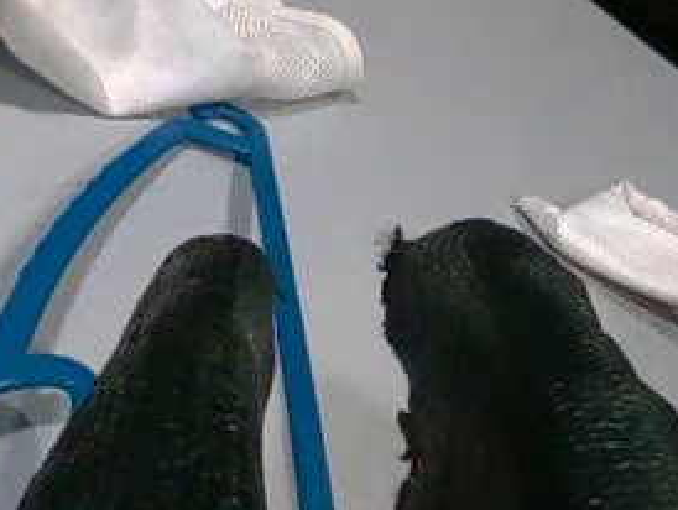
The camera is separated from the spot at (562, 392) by 2.8 in.
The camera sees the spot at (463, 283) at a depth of 3.6 in.
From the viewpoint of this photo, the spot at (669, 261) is 15.3 in away.
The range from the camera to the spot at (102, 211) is 9.6 in.
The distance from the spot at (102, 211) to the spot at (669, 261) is 9.2 in.
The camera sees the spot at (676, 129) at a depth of 21.9 in.
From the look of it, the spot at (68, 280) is 9.1 in from the camera.
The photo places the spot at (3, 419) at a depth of 7.7 in.
